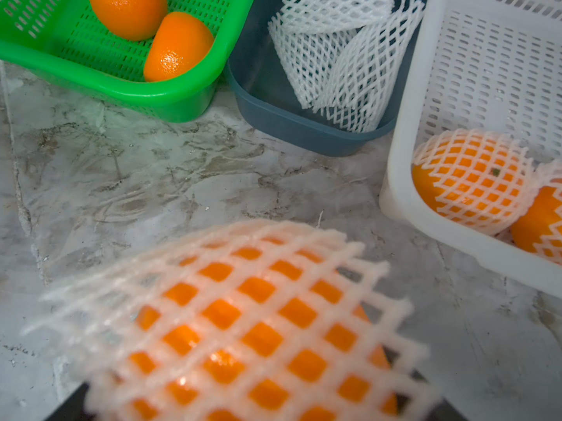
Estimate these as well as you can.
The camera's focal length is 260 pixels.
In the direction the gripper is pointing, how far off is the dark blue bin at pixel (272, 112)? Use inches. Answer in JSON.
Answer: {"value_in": 6.1}
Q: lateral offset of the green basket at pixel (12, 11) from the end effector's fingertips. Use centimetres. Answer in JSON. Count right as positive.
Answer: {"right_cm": -24.6}
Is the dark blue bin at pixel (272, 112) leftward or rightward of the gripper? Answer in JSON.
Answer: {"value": "right"}
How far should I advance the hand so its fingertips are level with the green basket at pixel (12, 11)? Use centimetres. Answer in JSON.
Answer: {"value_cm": 24.7}
